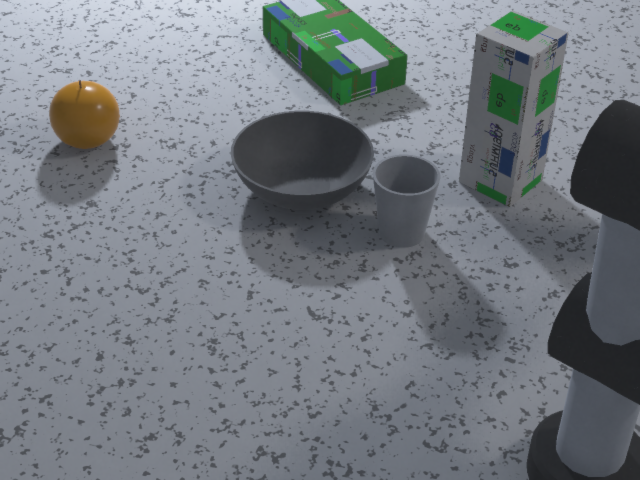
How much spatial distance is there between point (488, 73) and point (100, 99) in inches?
17.73

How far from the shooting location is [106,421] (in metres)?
1.05

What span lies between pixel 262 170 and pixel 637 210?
0.64 meters

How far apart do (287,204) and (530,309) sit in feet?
0.93

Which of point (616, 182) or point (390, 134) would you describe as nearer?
point (616, 182)

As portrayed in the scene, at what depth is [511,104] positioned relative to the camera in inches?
48.09

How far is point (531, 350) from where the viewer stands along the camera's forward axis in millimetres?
1128

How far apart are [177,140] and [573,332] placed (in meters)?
0.66

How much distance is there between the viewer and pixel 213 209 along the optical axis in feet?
4.23

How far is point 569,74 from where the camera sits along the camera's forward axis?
1517 millimetres

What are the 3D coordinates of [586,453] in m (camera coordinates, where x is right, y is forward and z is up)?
(0.222, 0.951, -0.178)

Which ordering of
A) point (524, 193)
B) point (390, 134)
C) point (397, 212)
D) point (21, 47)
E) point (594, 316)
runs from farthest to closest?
point (21, 47), point (390, 134), point (524, 193), point (397, 212), point (594, 316)

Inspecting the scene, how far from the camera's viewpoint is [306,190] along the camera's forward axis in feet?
4.30

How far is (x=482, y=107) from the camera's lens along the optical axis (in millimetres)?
1251

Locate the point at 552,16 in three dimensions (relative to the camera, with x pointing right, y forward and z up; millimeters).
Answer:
(333, 1635, 320)

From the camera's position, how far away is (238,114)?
143.4 centimetres

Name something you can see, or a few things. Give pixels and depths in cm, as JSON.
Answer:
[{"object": "bowl", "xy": [302, 158], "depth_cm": 135.2}, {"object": "box", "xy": [511, 106], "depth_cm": 122.3}]
